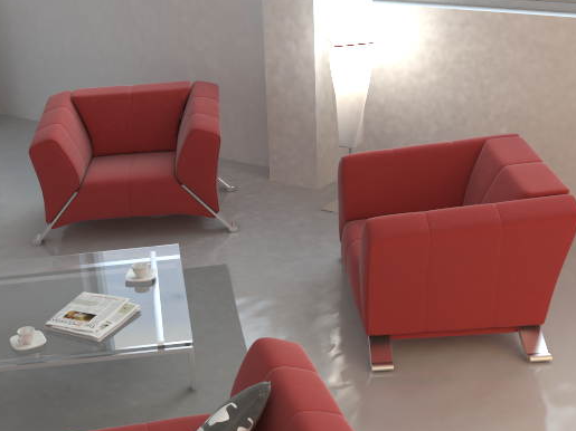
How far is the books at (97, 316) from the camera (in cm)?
463.3
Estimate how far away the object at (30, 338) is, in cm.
445.3
